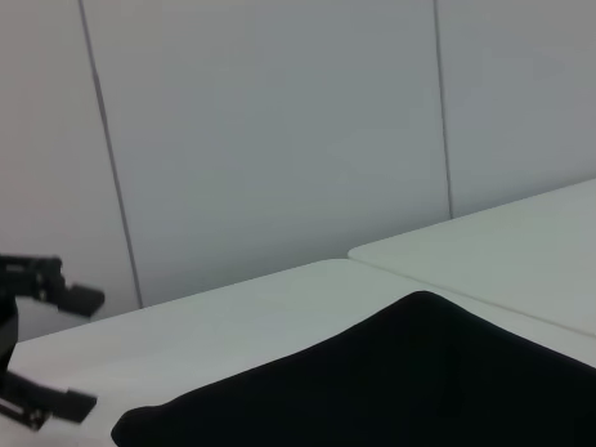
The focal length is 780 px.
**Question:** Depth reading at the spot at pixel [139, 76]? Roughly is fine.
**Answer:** That's 777 millimetres.

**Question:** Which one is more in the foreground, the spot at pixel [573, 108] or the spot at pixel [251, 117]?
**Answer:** The spot at pixel [251, 117] sits closer.

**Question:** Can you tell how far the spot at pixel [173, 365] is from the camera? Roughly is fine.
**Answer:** 609 millimetres.

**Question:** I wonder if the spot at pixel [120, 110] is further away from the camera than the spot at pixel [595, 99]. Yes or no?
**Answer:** no

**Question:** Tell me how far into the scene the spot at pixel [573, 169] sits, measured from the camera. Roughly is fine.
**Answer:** About 1039 millimetres from the camera.

